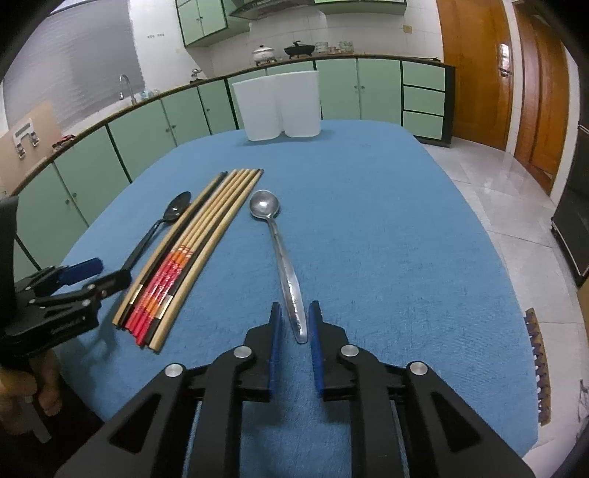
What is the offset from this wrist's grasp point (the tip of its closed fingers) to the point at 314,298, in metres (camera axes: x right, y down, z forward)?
(0.011, -0.008, 0.006)

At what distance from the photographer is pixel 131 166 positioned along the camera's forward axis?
116.7 centimetres

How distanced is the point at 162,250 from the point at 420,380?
21.5cm

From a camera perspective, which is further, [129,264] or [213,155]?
[213,155]

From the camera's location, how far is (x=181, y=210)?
0.757ft

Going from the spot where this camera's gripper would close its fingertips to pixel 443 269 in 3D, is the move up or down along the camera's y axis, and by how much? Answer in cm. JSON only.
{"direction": "up", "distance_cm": 2.3}

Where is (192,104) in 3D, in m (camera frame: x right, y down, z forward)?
(-0.877, -1.254, 1.490)

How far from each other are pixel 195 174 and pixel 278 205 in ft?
0.644

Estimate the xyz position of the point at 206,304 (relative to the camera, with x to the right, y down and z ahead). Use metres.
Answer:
(-0.060, 0.036, 0.142)

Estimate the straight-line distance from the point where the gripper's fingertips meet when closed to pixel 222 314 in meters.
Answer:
0.047

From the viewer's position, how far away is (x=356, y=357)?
73mm

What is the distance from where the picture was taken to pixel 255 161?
1.005ft

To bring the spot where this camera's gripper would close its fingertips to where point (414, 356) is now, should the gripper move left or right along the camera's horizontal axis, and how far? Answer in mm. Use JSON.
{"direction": "right", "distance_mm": 63}

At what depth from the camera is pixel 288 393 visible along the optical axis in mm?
97

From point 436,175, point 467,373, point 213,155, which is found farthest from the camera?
point 213,155

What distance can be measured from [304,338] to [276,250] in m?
0.072

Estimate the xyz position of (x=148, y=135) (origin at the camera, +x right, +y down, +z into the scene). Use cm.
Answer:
(-105.0, -82.2, 121.2)

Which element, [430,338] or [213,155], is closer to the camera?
[430,338]

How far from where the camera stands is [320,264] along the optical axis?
0.154m

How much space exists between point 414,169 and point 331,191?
0.397 feet

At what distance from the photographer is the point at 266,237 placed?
18.2 cm

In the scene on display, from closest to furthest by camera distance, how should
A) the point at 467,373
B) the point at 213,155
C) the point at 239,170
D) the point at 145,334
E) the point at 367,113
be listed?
the point at 467,373, the point at 145,334, the point at 239,170, the point at 213,155, the point at 367,113

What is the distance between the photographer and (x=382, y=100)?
1.480m

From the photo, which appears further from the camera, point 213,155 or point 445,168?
point 445,168

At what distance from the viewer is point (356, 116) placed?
5.515 ft

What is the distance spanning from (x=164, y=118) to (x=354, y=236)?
181.8 centimetres
